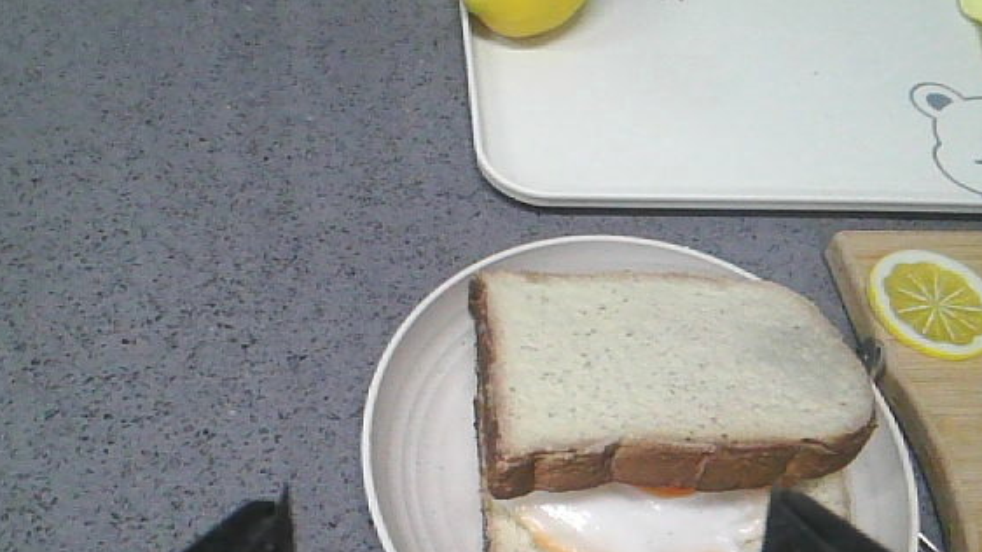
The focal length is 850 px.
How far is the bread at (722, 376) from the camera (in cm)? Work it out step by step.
Real size ~ 14.3 cm
Opposite edges: (478, 385), (864, 372)
Apparent size = sqrt((864 - 478)**2 + (385 - 372)**2) = 386 px
Depth = focal length * real size / apparent size = 850 * 14.3 / 386 = 31.5 cm
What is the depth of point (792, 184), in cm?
43.9
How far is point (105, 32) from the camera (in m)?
0.447
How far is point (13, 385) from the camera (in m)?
0.320
